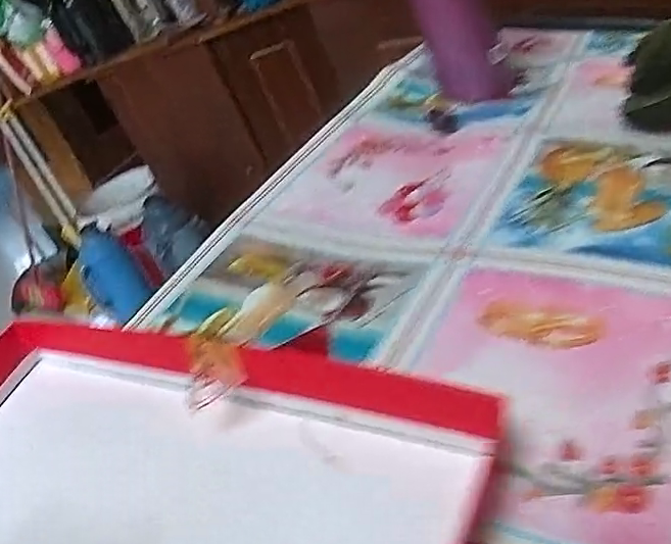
1. I want to know how far the spot at pixel (44, 47) is from the spot at pixel (639, 392). [meters]
1.85
2. Find which of the spot at pixel (402, 13) and the spot at pixel (639, 392) lies farther from the camera.
spot at pixel (402, 13)
3. What distance is the spot at pixel (44, 47) from the camera at (meters)?
1.64
4. What depth would a depth sensor at the camera report for the spot at pixel (148, 277) (meters)?
1.77
5. Camera distance of the spot at pixel (93, 111) (meters)?
2.03
